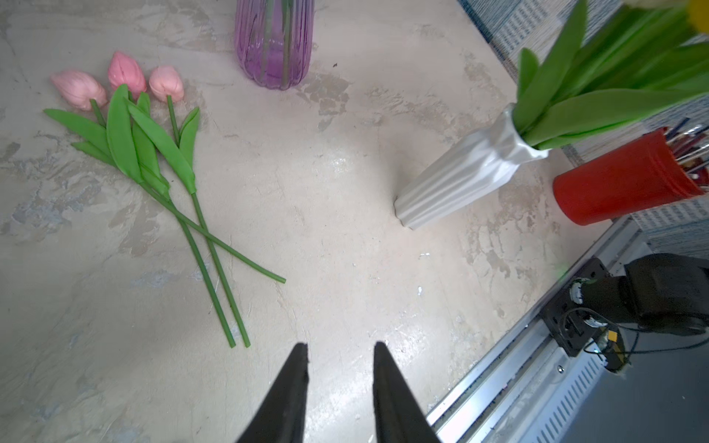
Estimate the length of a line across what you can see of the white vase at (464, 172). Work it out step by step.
Actual size ≈ 5.7 cm
Endpoints: (448, 150), (481, 196)
Apparent size = √((481 − 448)² + (196 − 150)²) = 57 px
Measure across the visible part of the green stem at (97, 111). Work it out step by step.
Actual size ≈ 3.4 cm
Endpoints: (92, 98), (103, 126)
Apparent size = √((103 − 92)² + (126 − 98)²) = 30 px
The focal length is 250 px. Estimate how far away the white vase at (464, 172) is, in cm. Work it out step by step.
Distance from the camera = focal length × actual size / apparent size = 250 × 5.7 / 57 = 25.0 cm
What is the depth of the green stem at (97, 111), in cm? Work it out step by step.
Distance from the camera = focal length × actual size / apparent size = 250 × 3.4 / 30 = 28.3 cm
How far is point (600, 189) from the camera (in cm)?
43.7
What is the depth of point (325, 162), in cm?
35.5
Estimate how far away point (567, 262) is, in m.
0.443
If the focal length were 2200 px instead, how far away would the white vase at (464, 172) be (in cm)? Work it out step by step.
Distance from the camera = focal length × actual size / apparent size = 2200 × 5.7 / 57 = 220.0 cm
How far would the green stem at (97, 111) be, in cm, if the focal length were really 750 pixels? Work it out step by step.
Distance from the camera = focal length × actual size / apparent size = 750 × 3.4 / 30 = 85.0 cm
